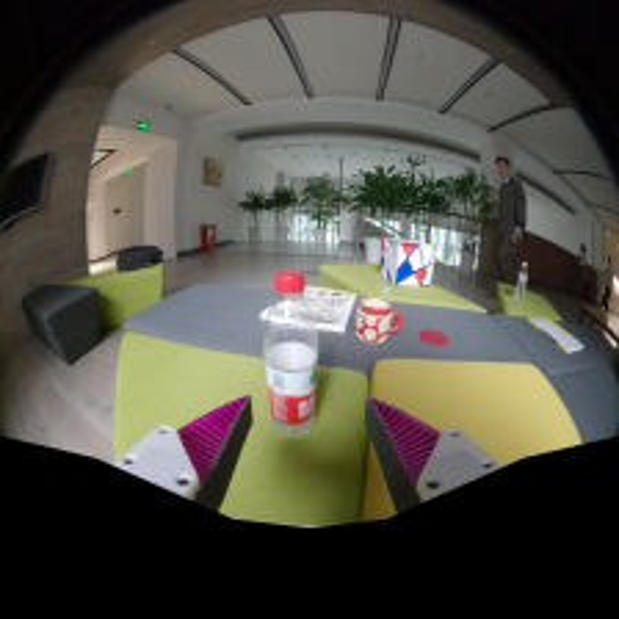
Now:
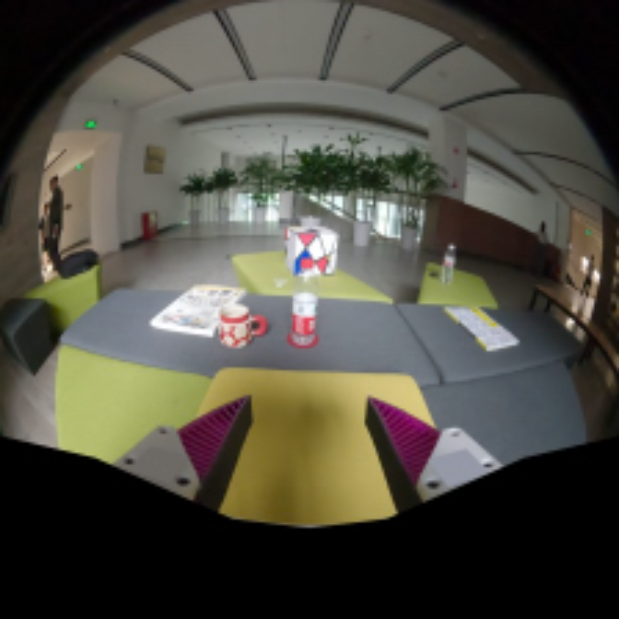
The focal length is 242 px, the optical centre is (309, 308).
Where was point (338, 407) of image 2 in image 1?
[500, 388]
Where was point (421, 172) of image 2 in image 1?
[478, 195]
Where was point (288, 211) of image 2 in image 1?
[350, 232]
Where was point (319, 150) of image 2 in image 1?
[382, 171]
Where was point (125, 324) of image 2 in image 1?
[223, 316]
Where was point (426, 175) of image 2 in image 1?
[483, 198]
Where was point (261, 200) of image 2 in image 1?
[321, 221]
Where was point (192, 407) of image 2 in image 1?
[354, 401]
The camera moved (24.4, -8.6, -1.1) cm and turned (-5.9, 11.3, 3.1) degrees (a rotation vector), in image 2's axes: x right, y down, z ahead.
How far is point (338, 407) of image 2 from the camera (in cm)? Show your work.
Same point in image 1: (500, 388)
Lens distortion: too large to triangulate
Depth: about 41.9 cm
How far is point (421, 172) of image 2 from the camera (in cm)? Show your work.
Same point in image 1: (478, 195)
Lens distortion: too large to triangulate
Depth: about 339.7 cm
